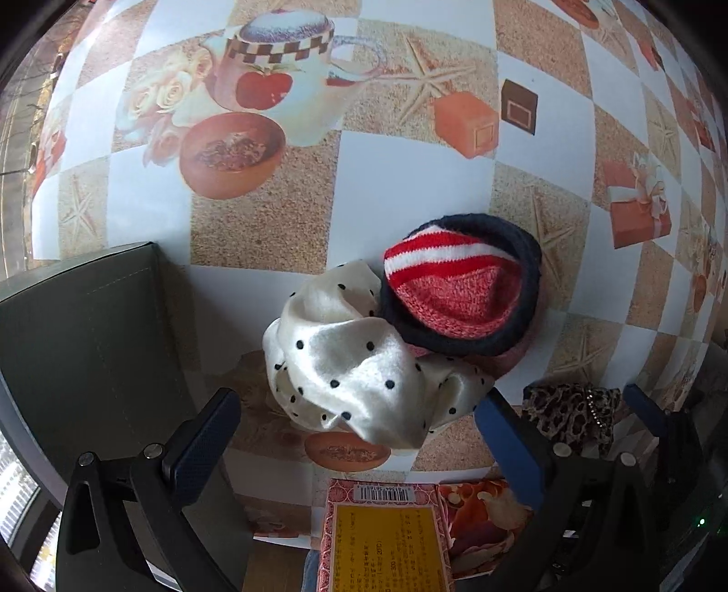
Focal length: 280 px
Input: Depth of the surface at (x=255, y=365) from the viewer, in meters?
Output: Somewhere near 0.132 m.
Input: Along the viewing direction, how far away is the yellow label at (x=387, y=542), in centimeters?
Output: Approximately 13.9 cm.
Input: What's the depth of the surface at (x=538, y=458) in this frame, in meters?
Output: Maybe 0.059 m.
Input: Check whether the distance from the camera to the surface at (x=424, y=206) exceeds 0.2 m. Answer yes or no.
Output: No
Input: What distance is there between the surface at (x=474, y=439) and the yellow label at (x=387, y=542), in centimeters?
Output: I get 9.3 cm.
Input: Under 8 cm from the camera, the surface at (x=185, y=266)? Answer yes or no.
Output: No
